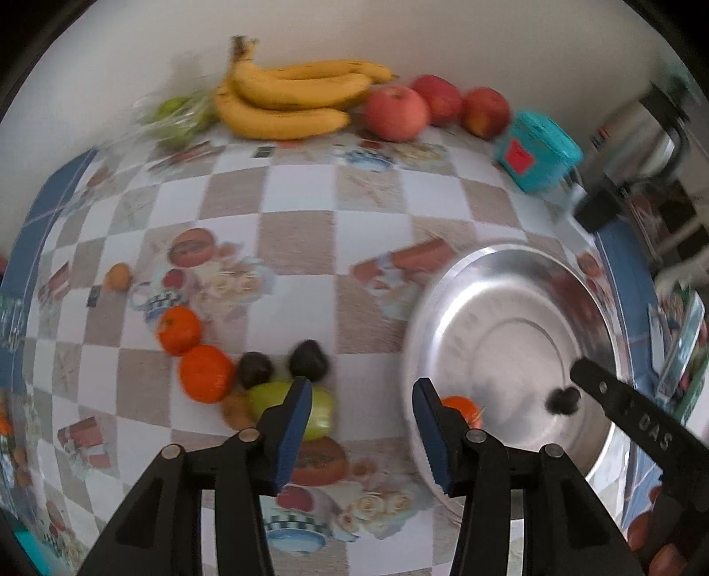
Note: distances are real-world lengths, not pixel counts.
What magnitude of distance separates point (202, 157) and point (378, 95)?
21.4 centimetres

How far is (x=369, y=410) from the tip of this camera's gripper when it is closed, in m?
0.06

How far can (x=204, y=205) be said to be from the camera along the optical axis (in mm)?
222

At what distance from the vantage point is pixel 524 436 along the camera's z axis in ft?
0.60

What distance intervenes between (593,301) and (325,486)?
0.957ft

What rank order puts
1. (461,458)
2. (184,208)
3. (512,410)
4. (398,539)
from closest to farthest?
1. (461,458)
2. (398,539)
3. (512,410)
4. (184,208)

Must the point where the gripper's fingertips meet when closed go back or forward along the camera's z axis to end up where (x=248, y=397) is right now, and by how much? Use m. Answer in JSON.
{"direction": "forward", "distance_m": 0.025}

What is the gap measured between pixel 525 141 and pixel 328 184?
236 millimetres

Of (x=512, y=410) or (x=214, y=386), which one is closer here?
(x=214, y=386)

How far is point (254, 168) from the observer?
0.24 metres

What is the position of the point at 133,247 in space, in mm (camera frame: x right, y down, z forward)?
(-232, -66, 203)

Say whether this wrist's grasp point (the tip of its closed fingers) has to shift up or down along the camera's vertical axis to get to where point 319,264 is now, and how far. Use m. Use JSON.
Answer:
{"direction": "up", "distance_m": 0.072}

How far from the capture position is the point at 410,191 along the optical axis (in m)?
0.25

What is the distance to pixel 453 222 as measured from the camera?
24.0 cm

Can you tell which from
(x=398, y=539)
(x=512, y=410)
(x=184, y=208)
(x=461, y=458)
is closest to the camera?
(x=461, y=458)

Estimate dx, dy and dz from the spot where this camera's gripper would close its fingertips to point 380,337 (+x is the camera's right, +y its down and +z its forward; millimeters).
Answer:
(16, -15, 70)

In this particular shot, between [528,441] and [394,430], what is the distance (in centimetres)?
12.5

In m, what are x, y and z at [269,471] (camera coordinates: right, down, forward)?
(-0.025, 0.045, 0.064)

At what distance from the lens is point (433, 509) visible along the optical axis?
0.529ft

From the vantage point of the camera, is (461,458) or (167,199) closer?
(461,458)

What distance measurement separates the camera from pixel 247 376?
0.544 ft

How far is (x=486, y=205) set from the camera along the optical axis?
0.25 meters

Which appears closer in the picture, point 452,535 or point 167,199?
point 452,535

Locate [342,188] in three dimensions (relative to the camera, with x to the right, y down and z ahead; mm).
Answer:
(-15, -117, 239)

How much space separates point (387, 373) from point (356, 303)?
58 mm

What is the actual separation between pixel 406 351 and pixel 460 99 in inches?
13.12

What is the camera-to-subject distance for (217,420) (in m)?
0.17
